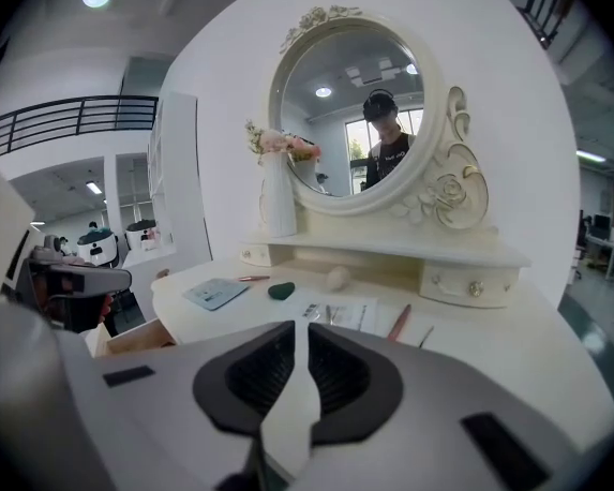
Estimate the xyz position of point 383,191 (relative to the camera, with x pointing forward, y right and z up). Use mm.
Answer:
(340, 174, 124)

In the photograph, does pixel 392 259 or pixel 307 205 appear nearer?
pixel 392 259

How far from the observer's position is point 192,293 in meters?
0.330

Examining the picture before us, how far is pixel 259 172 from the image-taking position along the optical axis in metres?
0.571

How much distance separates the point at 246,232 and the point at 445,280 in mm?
726

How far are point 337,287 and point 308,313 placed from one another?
3.12 inches

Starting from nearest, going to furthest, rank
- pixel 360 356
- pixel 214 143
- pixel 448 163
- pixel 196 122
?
pixel 360 356 < pixel 448 163 < pixel 214 143 < pixel 196 122

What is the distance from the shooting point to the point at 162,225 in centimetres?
125.7

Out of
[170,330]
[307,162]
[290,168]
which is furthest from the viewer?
[307,162]

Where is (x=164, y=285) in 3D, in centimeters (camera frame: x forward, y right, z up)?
(38.7, -43.1, -12.1)

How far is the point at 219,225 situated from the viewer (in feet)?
2.982

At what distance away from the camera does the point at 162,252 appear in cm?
91.9

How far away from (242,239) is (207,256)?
77.1 cm

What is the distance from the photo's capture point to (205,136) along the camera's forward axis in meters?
0.811

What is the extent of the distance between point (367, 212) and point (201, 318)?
1.373 ft

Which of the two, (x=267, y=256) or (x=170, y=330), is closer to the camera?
(x=170, y=330)

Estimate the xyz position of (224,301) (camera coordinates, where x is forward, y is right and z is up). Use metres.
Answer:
(0.294, -0.165, -0.113)

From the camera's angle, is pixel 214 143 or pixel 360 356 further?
pixel 214 143

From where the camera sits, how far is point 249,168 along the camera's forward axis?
607 millimetres

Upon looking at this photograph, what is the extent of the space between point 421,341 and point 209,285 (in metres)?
0.441

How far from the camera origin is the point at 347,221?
1.362 ft

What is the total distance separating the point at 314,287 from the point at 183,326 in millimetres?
258

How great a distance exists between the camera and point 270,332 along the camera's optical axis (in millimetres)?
87
